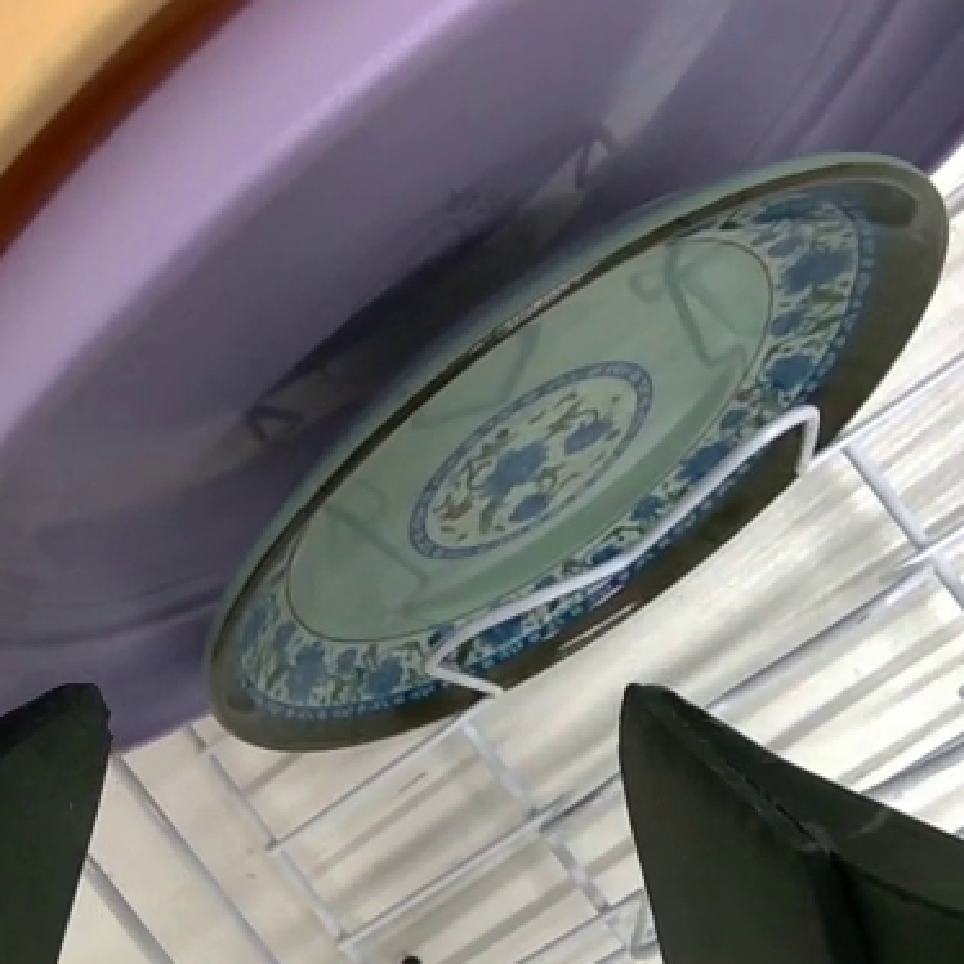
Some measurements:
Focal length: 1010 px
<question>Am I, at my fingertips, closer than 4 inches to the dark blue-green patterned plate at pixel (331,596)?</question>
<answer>Yes</answer>
